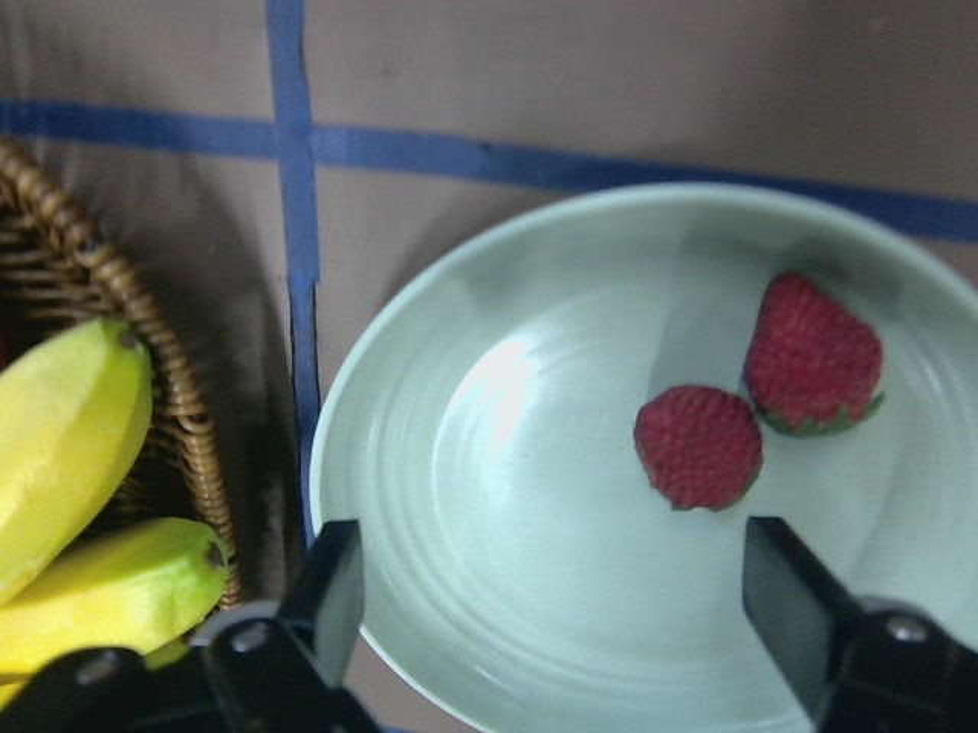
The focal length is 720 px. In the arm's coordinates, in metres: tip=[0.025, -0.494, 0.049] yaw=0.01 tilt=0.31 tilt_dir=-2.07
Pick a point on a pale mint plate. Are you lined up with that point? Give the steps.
Pale mint plate: pixel (544, 596)
Where the gripper would land: (570, 425)
Error right in the picture ≈ -0.007 m
Error up in the picture ≈ -0.065 m
Picture right, in the arm's axes = (cos(yaw), sin(yaw)) = (cos(0.01), sin(0.01)) = (1.000, 0.010)
Picture up, in the arm's axes = (-sin(yaw), cos(yaw)) = (-0.010, 1.000)
Move = error right × picture right + error up × picture up = -0.007 × (1.000, 0.010) + (-0.065) × (-0.010, 1.000) = (-0.006, -0.065) m
Goal = tip + move = (0.025, -0.494) + (-0.006, -0.065) = (0.019, -0.559) m
Length of the move = √((-0.006)² + (-0.065)²) = 0.065 m
Lined up (within 0.02 m)? 0.065 ≥ 0.02, so no
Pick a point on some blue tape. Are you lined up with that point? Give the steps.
Blue tape: pixel (425, 153)
Where the gripper would land: (570, 425)
Error right in the picture ≈ -0.038 m
Error up in the picture ≈ 0.073 m
Picture right, in the arm's axes = (cos(yaw), sin(yaw)) = (cos(0.01), sin(0.01)) = (1.000, 0.010)
Picture up, in the arm's axes = (-sin(yaw), cos(yaw)) = (-0.010, 1.000)
Move = error right × picture right + error up × picture up = -0.038 × (1.000, 0.010) + 0.073 × (-0.010, 1.000) = (-0.039, 0.073) m
Goal = tip + move = (0.025, -0.494) + (-0.039, 0.073) = (-0.014, -0.421) m
Length of the move = √((-0.039)² + 0.073²) = 0.083 m
Lined up (within 0.02 m)? 0.083 ≥ 0.02, so no
